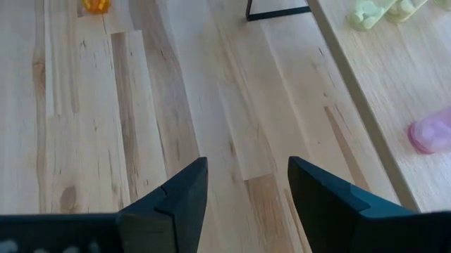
> Treating the picture as a map oriented with south at the top, which is further south: the pink bottle at 430,130 or the pale yellow bottle at 395,15? Answer in JSON.
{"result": "the pale yellow bottle"}
> Splitting the image down the middle, would the right piece hold less or more of the pink bottle at 430,130 than the left piece? Answer in JSON.
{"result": "more"}
> If the gripper moved right, as seen from its wrist camera, would that carry it toward the pale yellow bottle at 395,15? Answer in JSON.
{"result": "yes"}
> If I poke the pale yellow bottle at 395,15 on its left side, will it slide toward the centre of the photo? Answer in JSON.
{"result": "no"}
